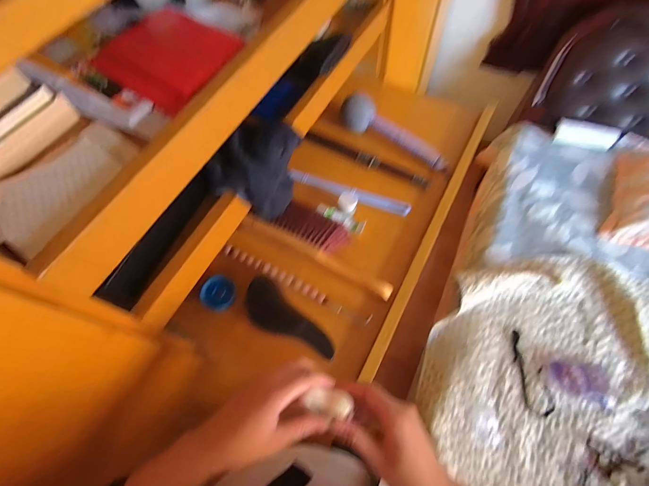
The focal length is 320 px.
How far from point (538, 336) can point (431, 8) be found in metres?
1.013

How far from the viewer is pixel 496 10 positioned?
3.953 feet

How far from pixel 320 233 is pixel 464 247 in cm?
83.0

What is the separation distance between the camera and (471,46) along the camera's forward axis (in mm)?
1331

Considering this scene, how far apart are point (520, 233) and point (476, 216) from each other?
0.175 m

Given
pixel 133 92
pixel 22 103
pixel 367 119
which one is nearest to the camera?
pixel 22 103

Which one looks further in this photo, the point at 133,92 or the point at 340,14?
the point at 340,14

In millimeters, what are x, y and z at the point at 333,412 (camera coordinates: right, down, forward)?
(9, 186, 347)

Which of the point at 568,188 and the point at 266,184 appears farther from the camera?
the point at 568,188

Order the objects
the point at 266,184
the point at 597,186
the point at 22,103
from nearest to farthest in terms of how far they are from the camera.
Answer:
the point at 22,103
the point at 266,184
the point at 597,186

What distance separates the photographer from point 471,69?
139.1 centimetres

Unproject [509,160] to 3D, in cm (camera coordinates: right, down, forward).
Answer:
(67.0, -29.8, 114.7)

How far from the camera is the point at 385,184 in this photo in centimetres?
67.0

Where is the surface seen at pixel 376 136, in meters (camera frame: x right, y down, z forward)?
(0.113, -0.234, 0.691)

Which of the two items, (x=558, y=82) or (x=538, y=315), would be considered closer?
(x=538, y=315)

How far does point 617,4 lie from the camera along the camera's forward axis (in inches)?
37.80

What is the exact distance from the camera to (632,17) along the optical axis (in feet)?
3.164

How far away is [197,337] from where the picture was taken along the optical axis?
52.9cm

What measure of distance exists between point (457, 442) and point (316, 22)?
3.115 ft

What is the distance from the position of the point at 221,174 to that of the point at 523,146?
3.819ft

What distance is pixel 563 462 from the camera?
0.774m

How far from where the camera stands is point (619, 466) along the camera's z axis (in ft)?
2.467

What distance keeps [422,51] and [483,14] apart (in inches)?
16.78
